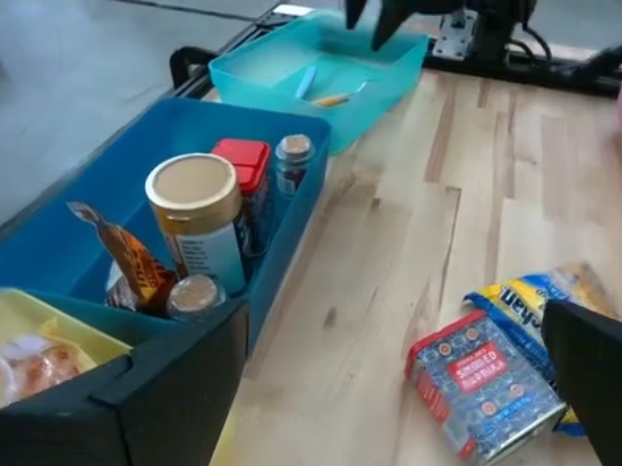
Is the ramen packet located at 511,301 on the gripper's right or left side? right
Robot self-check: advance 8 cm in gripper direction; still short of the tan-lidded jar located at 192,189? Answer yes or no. yes
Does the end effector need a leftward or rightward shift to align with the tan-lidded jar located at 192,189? left
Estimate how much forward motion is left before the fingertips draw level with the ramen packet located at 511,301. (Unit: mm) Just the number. 196
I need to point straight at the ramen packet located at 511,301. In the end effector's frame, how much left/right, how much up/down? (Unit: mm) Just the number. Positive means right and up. [104, -99]
